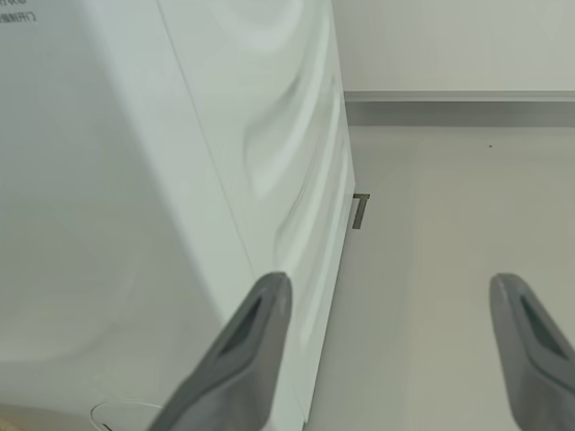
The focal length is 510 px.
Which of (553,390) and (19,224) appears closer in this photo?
(553,390)

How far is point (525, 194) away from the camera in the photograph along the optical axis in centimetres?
77.0

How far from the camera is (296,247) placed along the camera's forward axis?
0.50m

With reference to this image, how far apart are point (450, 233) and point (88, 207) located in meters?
0.56

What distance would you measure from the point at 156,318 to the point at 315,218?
0.27 m

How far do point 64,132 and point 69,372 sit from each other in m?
0.23

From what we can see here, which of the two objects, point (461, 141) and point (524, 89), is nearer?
point (524, 89)

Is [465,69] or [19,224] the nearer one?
[19,224]

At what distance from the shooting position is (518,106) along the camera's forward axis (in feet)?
3.20

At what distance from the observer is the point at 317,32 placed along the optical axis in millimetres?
623

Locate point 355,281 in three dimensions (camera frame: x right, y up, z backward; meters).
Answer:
(0.092, -0.087, -0.690)

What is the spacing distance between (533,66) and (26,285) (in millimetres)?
778

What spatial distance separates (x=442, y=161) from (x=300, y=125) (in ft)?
1.40

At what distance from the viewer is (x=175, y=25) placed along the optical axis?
28.9 cm

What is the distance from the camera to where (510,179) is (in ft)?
2.65

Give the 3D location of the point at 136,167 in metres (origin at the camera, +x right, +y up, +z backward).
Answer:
(-0.073, 0.023, -0.265)

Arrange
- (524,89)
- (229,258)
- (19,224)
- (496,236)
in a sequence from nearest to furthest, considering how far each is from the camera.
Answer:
1. (19,224)
2. (229,258)
3. (496,236)
4. (524,89)

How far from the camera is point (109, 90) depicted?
0.24 metres

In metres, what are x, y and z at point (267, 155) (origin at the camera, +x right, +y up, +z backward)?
(-0.016, 0.050, -0.436)

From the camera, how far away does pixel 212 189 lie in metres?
0.33

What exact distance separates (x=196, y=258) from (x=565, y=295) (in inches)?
20.04

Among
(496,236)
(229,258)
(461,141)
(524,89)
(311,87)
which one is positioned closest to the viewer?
(229,258)

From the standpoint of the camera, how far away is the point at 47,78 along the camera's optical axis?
0.798ft
